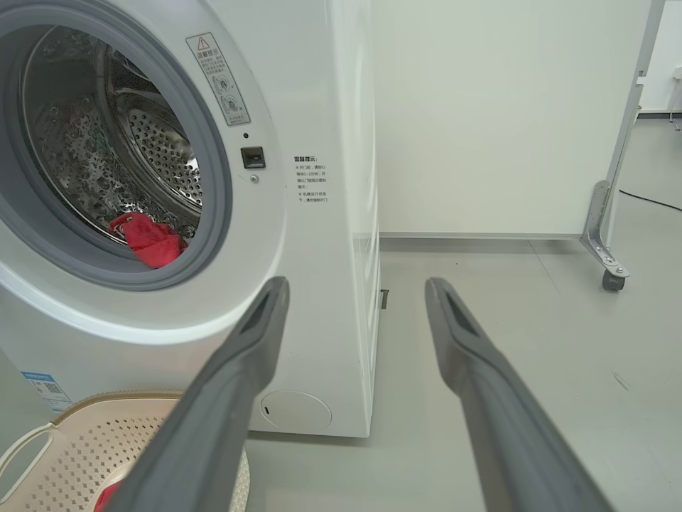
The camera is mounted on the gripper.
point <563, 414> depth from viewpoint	23 inches
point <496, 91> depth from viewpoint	32 inches
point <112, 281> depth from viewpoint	18 inches
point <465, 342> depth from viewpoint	4 inches
